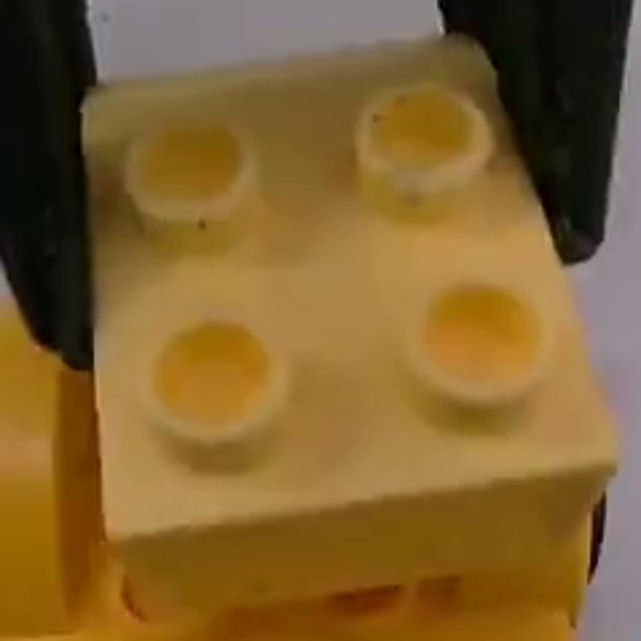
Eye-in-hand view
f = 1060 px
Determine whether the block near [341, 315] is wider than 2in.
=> No.
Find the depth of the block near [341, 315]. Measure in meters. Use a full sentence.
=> The block near [341, 315] sits 0.070m from the camera.
